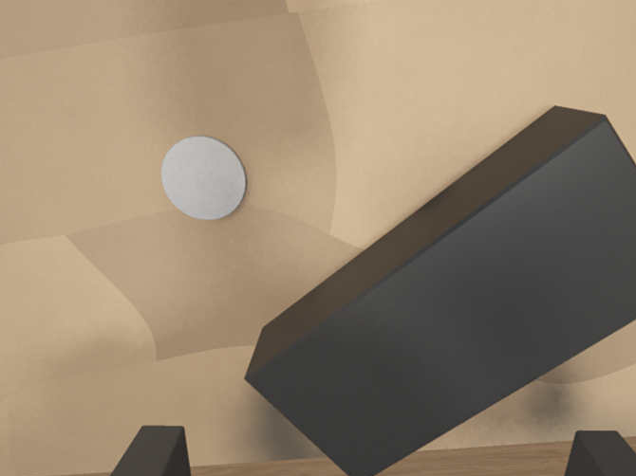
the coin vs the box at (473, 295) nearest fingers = the box
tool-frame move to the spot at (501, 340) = right 1.2 inches, then up 0.6 inches, then forward 0.9 inches
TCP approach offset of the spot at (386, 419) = 0.9 inches
